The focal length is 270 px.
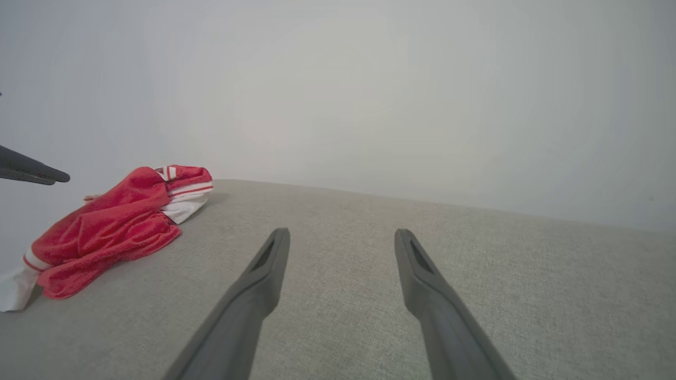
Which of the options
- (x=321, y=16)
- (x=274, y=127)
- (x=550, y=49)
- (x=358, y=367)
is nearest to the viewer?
(x=358, y=367)

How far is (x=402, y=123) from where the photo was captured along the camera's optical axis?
0.484m

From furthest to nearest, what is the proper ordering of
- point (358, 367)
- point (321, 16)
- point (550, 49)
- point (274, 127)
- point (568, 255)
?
point (274, 127) > point (321, 16) > point (550, 49) > point (568, 255) > point (358, 367)

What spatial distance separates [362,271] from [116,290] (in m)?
0.262

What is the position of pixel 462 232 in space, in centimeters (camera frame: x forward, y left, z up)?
(27.1, -12.8, -4.4)

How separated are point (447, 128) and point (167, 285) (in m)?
0.456

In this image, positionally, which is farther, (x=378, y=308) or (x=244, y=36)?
(x=244, y=36)

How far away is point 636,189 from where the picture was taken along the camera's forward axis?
0.373 metres

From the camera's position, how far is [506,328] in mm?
173

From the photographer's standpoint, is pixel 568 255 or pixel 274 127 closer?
pixel 568 255

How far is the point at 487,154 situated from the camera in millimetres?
446

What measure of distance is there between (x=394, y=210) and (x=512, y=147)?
252 mm

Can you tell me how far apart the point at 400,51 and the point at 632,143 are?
36.2 cm

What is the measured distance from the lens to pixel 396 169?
1.740 feet

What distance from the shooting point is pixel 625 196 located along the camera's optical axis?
38.4 cm

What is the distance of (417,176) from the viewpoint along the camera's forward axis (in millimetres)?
518

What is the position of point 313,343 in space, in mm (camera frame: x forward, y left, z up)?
(186, 17, -109)

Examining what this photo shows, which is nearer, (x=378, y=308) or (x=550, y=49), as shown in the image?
(x=378, y=308)

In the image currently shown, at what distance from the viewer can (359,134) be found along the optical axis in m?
0.529

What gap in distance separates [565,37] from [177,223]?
58.6 cm

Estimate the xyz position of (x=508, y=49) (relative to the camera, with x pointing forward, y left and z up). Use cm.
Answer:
(37.1, -24.4, 20.1)

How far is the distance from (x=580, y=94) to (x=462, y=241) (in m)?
0.301

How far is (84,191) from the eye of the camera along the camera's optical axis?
0.783 m
